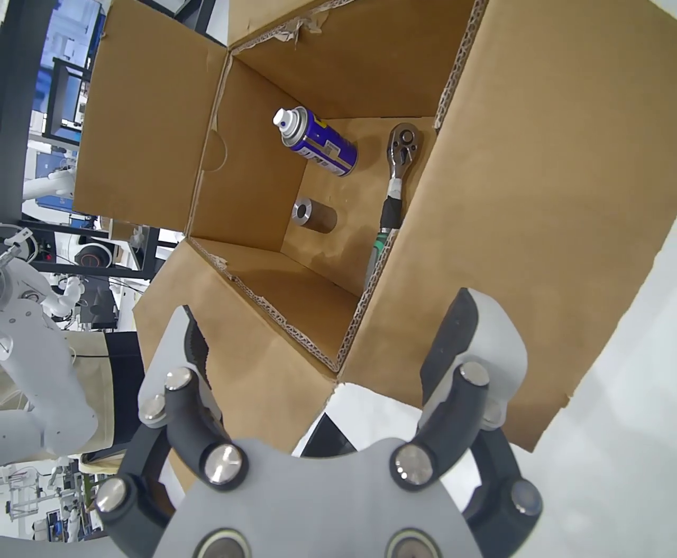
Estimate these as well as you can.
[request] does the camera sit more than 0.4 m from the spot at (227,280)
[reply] no
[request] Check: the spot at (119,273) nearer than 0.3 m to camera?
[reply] no
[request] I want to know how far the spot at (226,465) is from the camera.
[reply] 0.061 m
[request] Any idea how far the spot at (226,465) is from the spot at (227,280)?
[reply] 0.205 m
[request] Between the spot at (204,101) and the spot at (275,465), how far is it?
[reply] 0.367 m
